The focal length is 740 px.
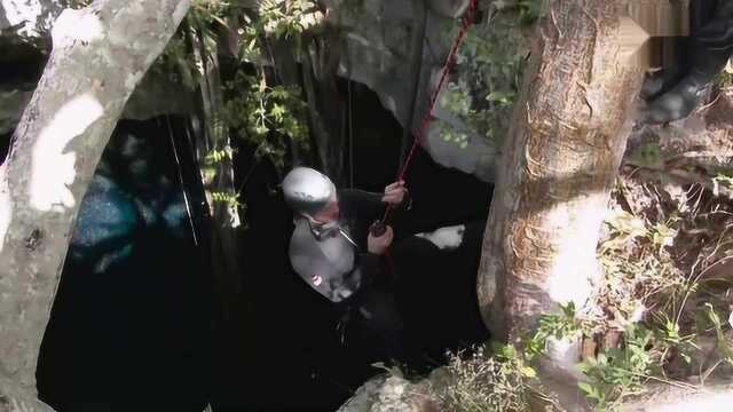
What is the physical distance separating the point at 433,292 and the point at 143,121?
2362mm

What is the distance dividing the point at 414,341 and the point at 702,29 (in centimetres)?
226

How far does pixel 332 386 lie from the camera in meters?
5.21

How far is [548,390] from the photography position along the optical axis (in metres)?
2.77

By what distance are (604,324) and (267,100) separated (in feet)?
7.76

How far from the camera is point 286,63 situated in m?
4.30

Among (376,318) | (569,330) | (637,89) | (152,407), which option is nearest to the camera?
(637,89)

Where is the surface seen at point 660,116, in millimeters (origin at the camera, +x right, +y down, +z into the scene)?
(1171, -358, 2959)

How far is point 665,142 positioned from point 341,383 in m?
2.90

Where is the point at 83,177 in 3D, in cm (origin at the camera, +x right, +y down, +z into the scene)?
(-93, -9, 245)

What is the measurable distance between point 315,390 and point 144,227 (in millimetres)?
1703

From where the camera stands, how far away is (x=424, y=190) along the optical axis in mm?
4758

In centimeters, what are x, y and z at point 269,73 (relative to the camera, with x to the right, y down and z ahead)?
(-57, -78, 435)

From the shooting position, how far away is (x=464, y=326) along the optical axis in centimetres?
412

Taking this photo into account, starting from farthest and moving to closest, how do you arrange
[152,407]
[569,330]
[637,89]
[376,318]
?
[152,407], [376,318], [569,330], [637,89]

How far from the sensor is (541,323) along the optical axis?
261 cm

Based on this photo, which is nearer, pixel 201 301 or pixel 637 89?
pixel 637 89

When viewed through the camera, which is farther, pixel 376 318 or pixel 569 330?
pixel 376 318

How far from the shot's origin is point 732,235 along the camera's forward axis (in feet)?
9.77

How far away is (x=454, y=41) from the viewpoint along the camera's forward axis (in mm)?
3631

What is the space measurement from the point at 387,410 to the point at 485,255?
2.70ft

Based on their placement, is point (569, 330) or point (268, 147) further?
point (268, 147)

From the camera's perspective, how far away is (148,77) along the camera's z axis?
4512 millimetres
